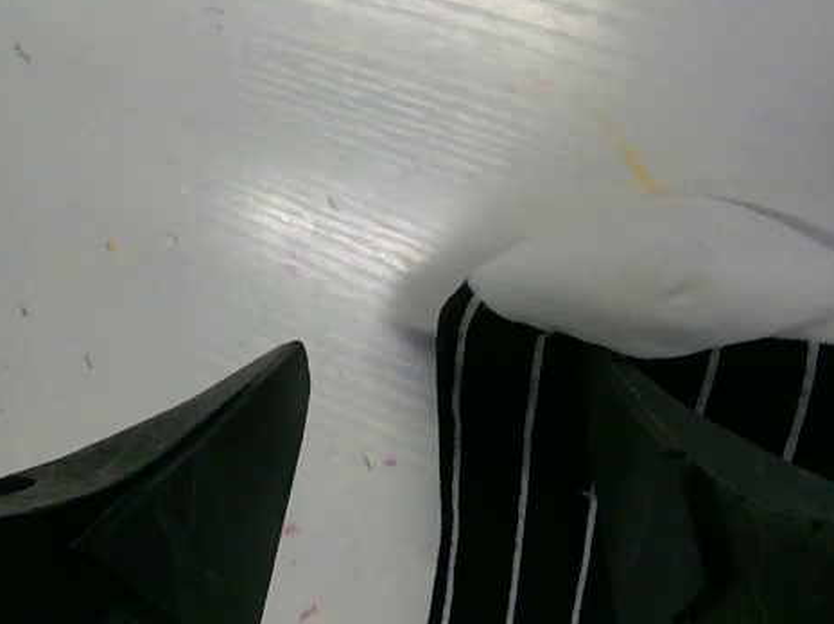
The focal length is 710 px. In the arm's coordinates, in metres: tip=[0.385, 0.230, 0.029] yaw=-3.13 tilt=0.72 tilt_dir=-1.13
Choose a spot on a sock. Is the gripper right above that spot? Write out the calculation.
Sock: pixel (730, 307)
Spot straight below the gripper: (466, 344)
Gap right in the image: about 0.056 m
Gap up in the image: about 0.013 m
Image right, in the arm's axes = (cos(yaw), sin(yaw)) = (cos(-3.13), sin(-3.13)) = (-1.000, -0.012)
Image up, in the arm's axes = (-sin(yaw), cos(yaw)) = (0.012, -1.000)
Move = gap right * image right + gap up * image up = 0.056 * (-1.000, -0.012) + 0.013 * (0.012, -1.000) = (-0.056, -0.014) m
Target = tip + move = (0.385, 0.230) + (-0.056, -0.014) = (0.329, 0.216) m
Length of the move = sqrt((-0.056)^2 + (-0.014)^2) = 0.058 m
Lined up (within 0.02 m)? 0.058 >= 0.02, so no
